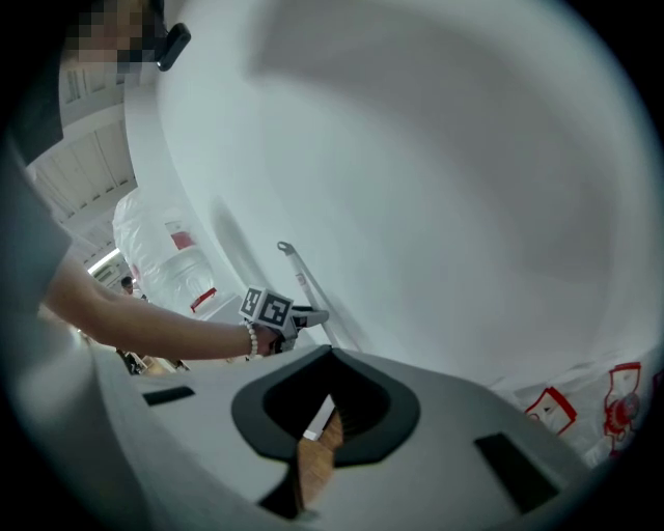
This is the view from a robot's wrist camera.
**Question:** Quick one: depth of the handle at x=301, y=275 in inches?
**Answer:** 16.3

**Question:** How far away does the point at x=249, y=165 sit from the point where this was shot in inches?
**Answer:** 12.4

**Question:** The point at x=253, y=185 or the point at x=365, y=224, which one's closer?
**Answer:** point at x=365, y=224

**Question:** how far away is the point at x=319, y=244 from the camera in this shot
Report lengths in inches.
**Answer:** 13.1

